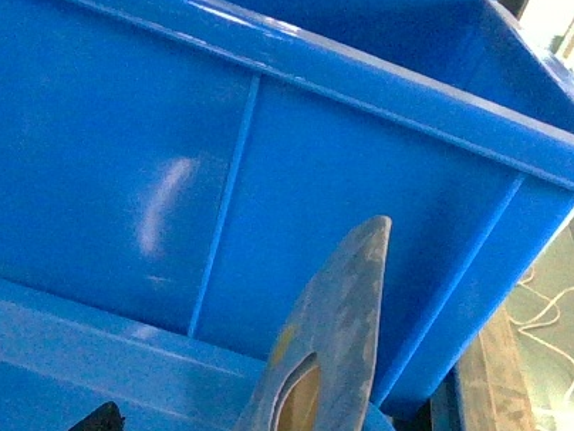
### How do I get my jaws over to the flower gift bag seen at (337, 342)? Need all three directions.
0.004 m to the left, 0.008 m up, 0.014 m forward

